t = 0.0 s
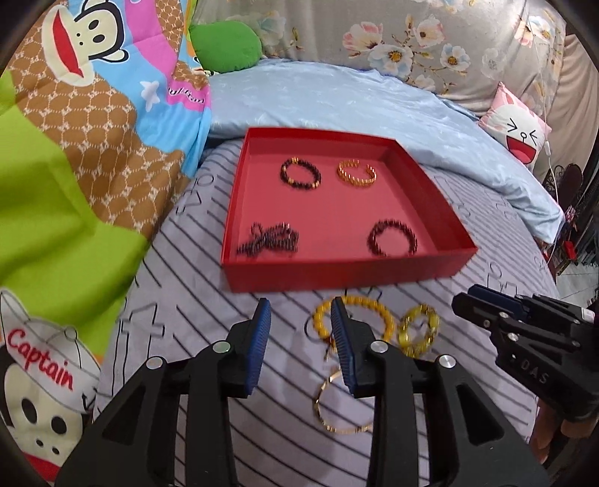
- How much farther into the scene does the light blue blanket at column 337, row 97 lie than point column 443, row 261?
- 0.310 metres
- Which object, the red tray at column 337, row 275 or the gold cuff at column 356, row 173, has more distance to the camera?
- The gold cuff
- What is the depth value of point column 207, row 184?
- 0.286 metres
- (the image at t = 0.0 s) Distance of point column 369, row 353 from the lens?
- 0.074 metres
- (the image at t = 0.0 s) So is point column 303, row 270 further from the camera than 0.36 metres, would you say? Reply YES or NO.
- NO
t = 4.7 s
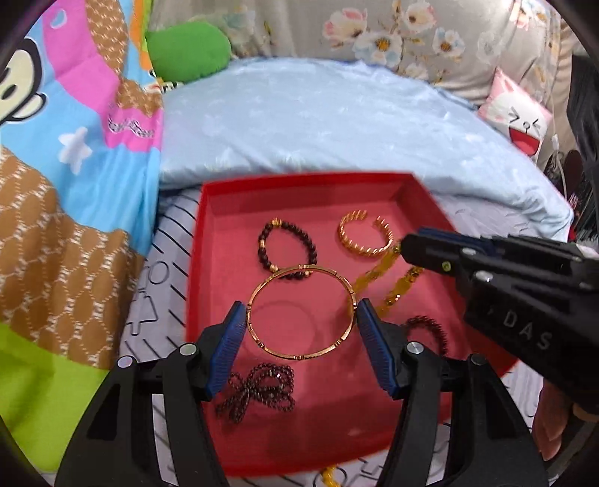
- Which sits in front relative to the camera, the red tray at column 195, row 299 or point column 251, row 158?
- The red tray at column 195, row 299
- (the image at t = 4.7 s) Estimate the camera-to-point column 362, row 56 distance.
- 0.725 metres
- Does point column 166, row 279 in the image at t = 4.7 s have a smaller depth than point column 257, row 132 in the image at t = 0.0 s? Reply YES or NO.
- YES
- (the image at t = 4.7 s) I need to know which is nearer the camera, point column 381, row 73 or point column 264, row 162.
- Point column 264, row 162
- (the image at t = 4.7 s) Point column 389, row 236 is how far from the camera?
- 0.236 metres
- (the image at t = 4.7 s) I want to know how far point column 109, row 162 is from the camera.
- 0.220 metres
